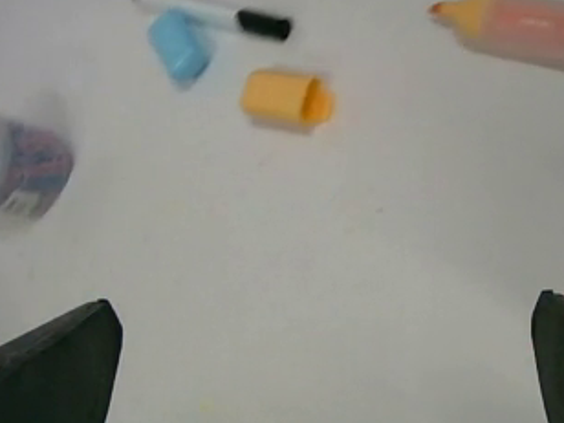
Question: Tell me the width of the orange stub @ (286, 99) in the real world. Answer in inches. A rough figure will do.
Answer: 1 inch wide.

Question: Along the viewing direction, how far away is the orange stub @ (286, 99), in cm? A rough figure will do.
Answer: Looks like 34 centimetres.

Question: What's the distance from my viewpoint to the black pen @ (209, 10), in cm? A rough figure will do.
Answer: I'd say 39 centimetres.

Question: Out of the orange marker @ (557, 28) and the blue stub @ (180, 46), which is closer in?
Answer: The orange marker sits closer.

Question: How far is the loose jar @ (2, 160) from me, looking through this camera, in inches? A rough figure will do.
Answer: I'd say 16 inches.

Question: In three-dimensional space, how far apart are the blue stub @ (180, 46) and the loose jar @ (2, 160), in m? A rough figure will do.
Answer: About 0.12 metres.

